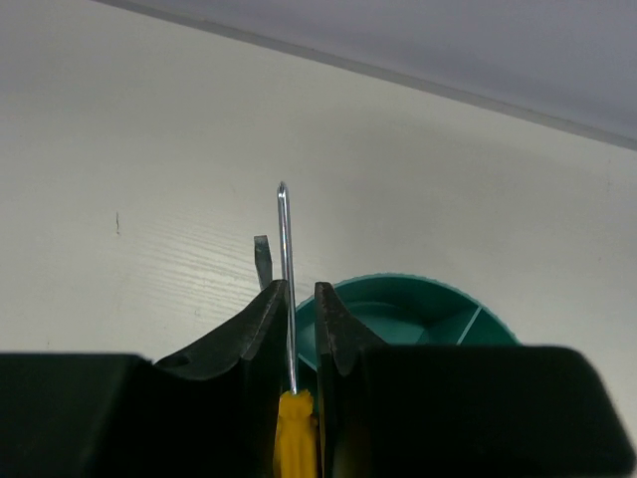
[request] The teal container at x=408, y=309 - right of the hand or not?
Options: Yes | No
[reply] Yes
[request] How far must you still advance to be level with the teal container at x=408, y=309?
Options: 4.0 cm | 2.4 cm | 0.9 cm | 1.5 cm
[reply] 4.0 cm
